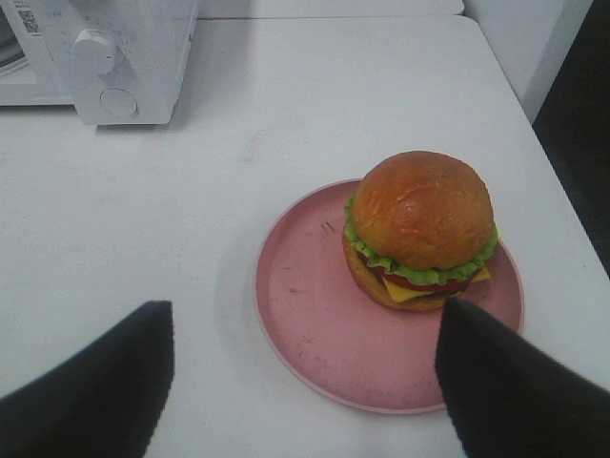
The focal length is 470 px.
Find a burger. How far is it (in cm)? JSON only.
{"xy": [420, 233], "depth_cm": 32.7}
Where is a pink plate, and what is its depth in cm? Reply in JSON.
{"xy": [365, 353], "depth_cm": 36.1}
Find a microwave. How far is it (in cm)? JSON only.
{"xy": [109, 57], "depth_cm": 43.3}
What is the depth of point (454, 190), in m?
0.333
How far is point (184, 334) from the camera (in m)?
0.378
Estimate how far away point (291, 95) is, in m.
0.575
